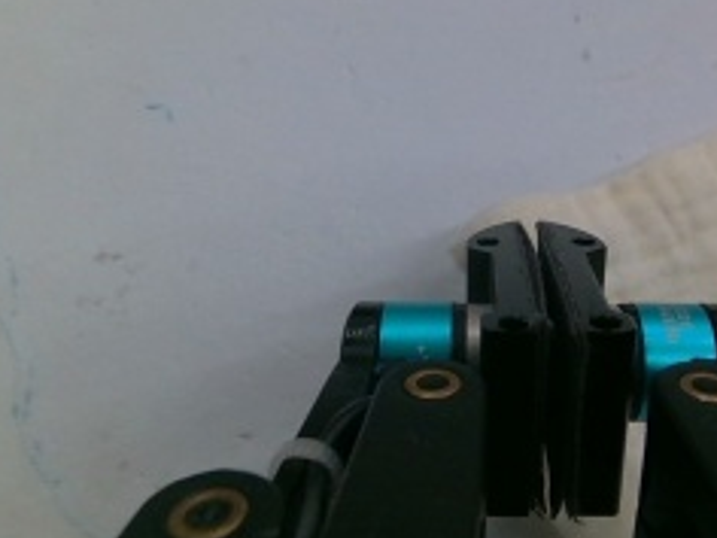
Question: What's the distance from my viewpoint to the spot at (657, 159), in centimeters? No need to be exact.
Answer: Roughly 14cm.

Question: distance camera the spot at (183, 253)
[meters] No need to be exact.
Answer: Estimated at 0.14m.

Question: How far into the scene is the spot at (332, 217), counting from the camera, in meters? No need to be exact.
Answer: I'd say 0.14m.

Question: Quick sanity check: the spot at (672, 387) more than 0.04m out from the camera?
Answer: yes

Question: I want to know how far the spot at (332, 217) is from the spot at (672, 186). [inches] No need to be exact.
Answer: They're about 3in apart.

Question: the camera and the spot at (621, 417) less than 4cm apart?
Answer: no

